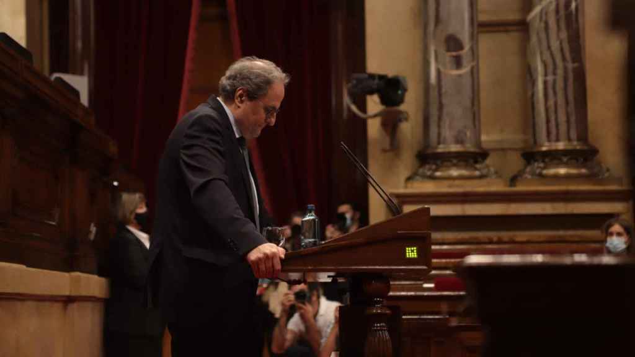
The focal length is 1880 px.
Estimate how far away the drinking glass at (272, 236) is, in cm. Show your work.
Endpoints: (263, 236), (284, 236)
Actual span ≈ 7.3 cm
Apparent span = 284 − 263 = 21 px
Depth = focal length × actual span ÷ apparent span = 1880 × 7.3 ÷ 21 = 653.5 cm
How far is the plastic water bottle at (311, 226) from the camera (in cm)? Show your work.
Endpoints: (310, 204), (311, 246)
Actual span ≈ 16.0 cm
Apparent span = √((311 − 310)² + (246 − 204)²) = 42 px
Depth = focal length × actual span ÷ apparent span = 1880 × 16.0 ÷ 42 = 716.2 cm
